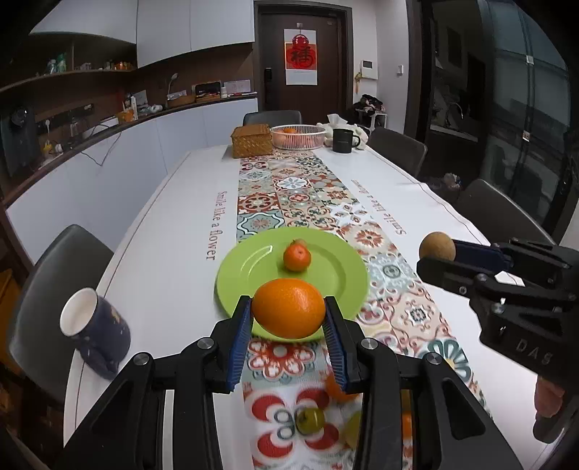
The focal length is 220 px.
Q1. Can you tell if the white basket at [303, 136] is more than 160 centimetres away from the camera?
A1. no

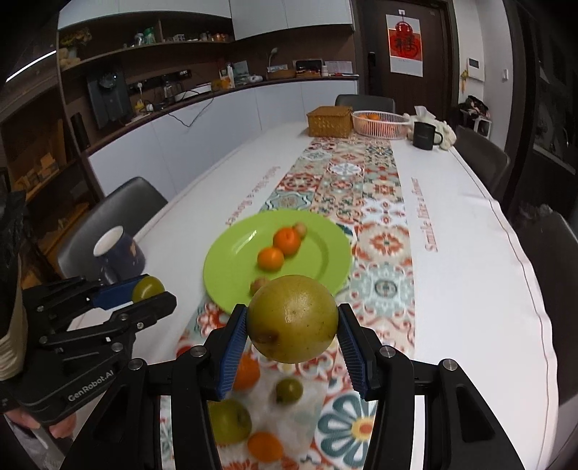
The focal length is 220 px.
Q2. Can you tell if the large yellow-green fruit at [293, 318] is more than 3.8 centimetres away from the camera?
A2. yes

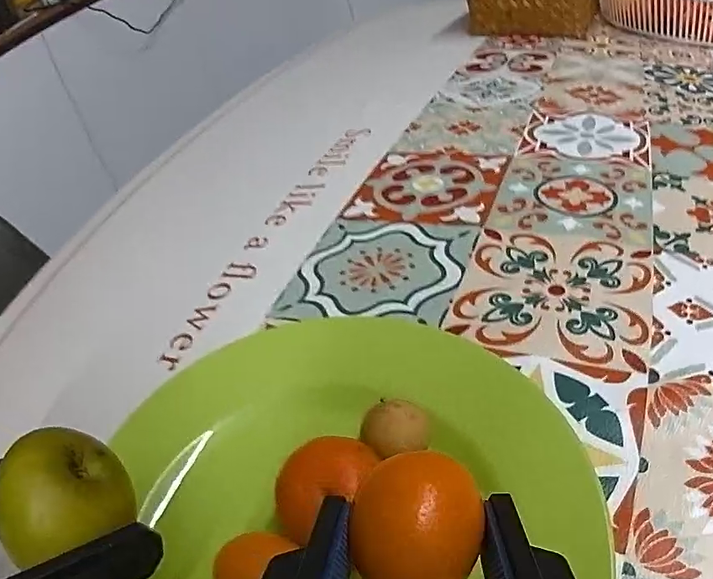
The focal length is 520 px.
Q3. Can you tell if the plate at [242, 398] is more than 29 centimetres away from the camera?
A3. no

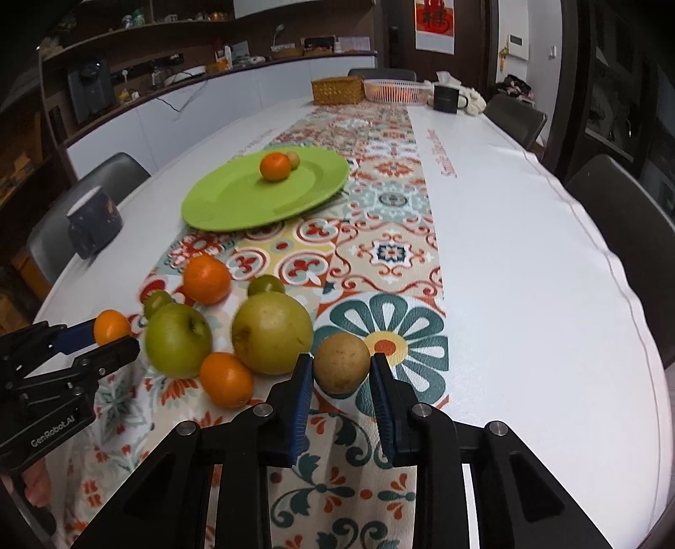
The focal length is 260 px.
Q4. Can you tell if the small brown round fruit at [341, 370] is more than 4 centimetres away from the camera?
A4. yes

